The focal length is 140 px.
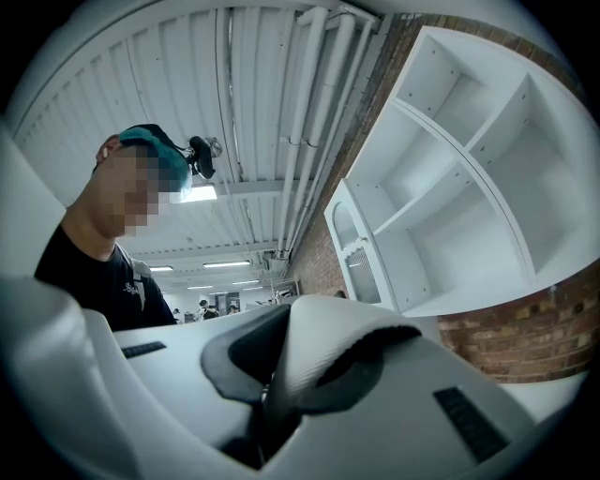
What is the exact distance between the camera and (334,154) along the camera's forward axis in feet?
4.075

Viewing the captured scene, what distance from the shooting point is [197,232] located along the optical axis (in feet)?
8.372

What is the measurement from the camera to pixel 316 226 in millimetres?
1999

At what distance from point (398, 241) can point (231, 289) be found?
4251 millimetres

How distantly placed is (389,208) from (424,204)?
286 mm

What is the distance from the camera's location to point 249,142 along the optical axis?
132.4 cm

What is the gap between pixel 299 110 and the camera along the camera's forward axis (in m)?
0.788

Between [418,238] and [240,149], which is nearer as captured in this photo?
[418,238]

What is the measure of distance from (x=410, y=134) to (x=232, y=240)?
3403mm

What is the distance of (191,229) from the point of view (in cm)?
242.3

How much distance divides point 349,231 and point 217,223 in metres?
2.536

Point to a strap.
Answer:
(328, 337)

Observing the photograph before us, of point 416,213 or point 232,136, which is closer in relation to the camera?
point 416,213

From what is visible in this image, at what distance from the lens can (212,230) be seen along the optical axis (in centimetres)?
260.4

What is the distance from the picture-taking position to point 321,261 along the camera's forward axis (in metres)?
1.912

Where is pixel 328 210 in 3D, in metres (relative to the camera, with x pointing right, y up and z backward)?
(0.186, 0.160, -0.859)

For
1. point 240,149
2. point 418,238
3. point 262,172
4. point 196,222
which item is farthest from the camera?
point 196,222

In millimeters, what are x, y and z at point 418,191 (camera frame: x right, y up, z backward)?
(539, 200, -511)
